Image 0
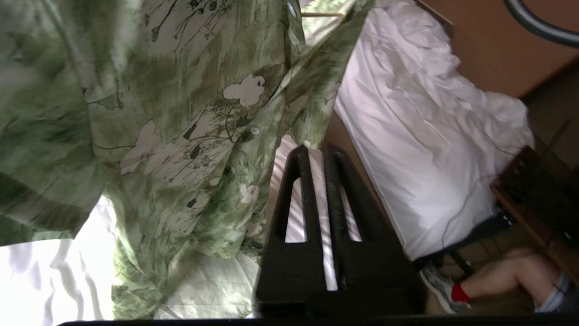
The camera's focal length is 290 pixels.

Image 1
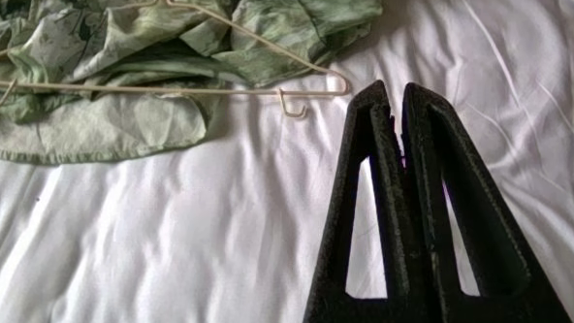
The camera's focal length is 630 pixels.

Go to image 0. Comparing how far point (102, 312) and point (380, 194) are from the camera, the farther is point (380, 194).
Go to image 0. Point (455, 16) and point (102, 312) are 2.63 m apart.
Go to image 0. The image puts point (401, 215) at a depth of 1.34 m.
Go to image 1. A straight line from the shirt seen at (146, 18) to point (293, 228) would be 0.27 m long.
